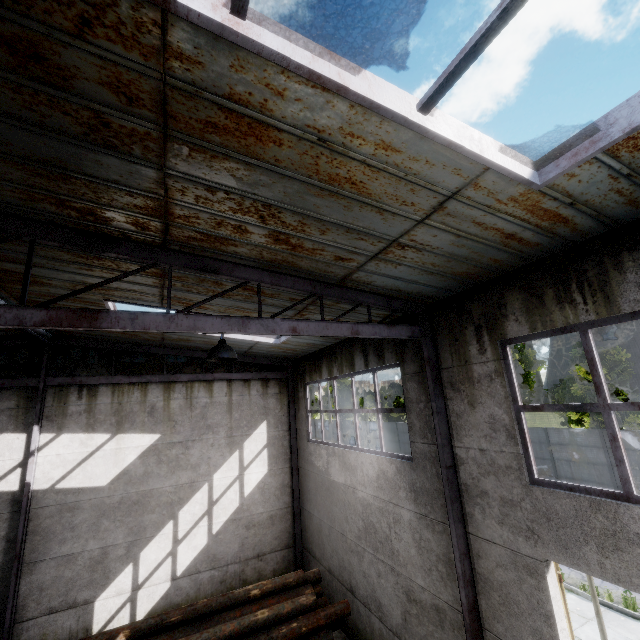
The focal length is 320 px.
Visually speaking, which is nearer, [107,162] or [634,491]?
[107,162]

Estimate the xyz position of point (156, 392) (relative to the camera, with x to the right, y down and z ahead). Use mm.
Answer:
(-5588, 2478, 10938)

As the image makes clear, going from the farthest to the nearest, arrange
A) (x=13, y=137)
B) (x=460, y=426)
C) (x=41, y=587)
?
(x=41, y=587) → (x=460, y=426) → (x=13, y=137)

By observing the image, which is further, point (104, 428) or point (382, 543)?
point (104, 428)

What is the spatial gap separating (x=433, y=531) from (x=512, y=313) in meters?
4.36

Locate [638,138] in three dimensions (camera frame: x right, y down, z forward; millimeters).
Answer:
(2597, -1480, 2609)

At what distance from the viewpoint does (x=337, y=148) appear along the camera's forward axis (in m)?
2.78

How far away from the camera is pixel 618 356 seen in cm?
1905

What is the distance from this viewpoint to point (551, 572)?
4.35 metres

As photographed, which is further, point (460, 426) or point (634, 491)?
point (460, 426)

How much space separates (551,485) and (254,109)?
5.64 m

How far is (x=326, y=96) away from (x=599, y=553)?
5.67 metres

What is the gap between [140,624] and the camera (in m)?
6.56

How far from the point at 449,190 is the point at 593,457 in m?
21.9

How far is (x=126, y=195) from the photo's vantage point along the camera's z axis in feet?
11.3

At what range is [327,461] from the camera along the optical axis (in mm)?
10062

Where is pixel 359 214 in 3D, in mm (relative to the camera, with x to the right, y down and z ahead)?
(453, -1210, 3670)

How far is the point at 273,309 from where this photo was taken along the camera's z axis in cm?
700

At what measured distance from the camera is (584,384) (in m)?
20.3

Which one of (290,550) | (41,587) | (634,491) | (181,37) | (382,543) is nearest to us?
(181,37)

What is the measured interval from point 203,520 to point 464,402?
31.5 ft

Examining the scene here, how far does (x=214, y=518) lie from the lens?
10727mm

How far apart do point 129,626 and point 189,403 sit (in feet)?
19.2
